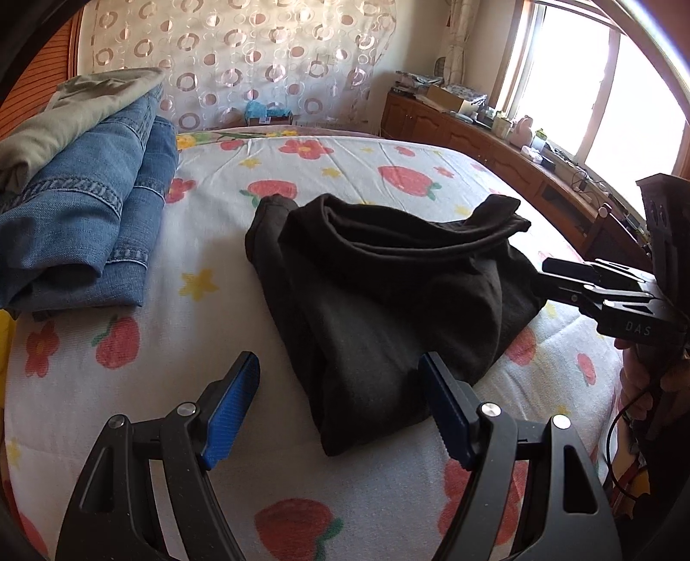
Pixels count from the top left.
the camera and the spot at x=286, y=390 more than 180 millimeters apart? no
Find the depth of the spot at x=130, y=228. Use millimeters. 120 millimeters, roughly.
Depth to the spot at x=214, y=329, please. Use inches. The camera is 4.8 inches from the spot at x=214, y=329.
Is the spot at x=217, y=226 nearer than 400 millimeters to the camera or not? yes
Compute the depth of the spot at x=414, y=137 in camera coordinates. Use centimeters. The camera is 158.1 centimeters from the spot at x=414, y=137.
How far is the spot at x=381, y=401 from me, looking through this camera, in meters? I'd say 0.094 meters.
